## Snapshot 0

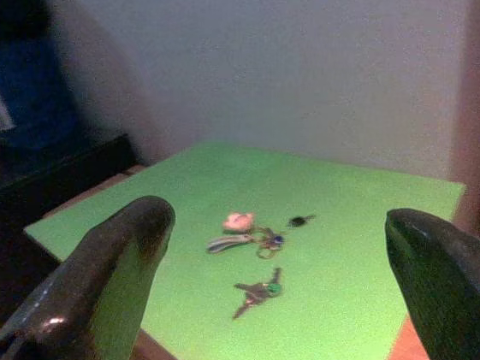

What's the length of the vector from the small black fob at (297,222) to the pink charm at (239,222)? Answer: 8.4 cm.
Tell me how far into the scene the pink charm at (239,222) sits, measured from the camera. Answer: 49.4 cm.
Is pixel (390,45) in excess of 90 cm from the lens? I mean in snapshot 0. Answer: No.
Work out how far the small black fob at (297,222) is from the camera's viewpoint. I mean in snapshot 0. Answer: 49.9 cm.
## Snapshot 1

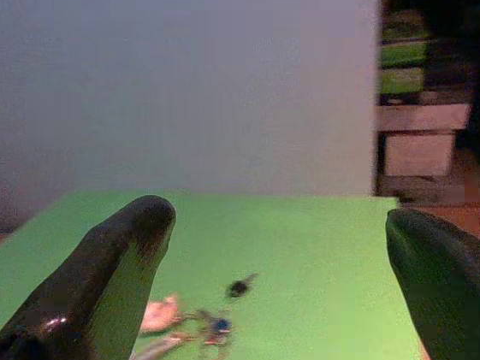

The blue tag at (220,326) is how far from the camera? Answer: 35.7 cm.
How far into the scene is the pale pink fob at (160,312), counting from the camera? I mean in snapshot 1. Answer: 35.9 cm.
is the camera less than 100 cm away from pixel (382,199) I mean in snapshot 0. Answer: Yes.
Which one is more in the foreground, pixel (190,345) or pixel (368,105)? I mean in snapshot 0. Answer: Pixel (190,345).
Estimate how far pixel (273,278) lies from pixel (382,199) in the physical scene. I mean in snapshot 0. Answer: 22.2 cm.
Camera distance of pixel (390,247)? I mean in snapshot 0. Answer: 9.7 cm.
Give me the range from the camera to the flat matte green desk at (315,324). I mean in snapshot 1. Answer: 34.5 cm.
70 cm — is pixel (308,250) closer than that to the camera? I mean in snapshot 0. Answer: Yes.
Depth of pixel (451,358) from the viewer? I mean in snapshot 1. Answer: 7.0 cm.
